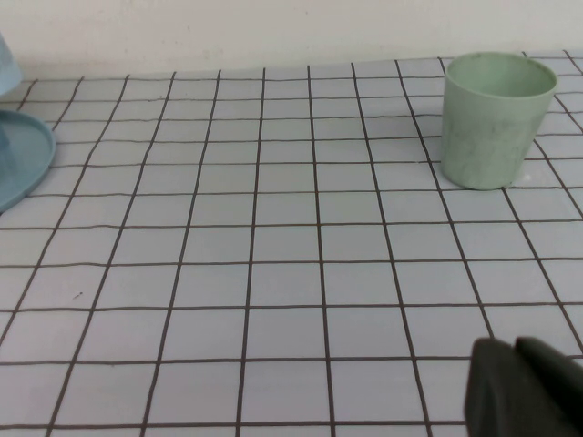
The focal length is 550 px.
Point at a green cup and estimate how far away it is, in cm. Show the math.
Pixel: (483, 154)
Endpoints: (491, 188), (504, 53)
Apparent size = √((504 - 491)² + (188 - 53)²) = 136 px
Physical size ≈ 9.8 cm
Depth = focal length · physical size / apparent size = 550 · 9.8 / 136 = 39.6 cm
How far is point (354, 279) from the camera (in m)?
0.343
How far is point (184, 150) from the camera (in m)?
0.450
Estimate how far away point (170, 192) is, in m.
0.409
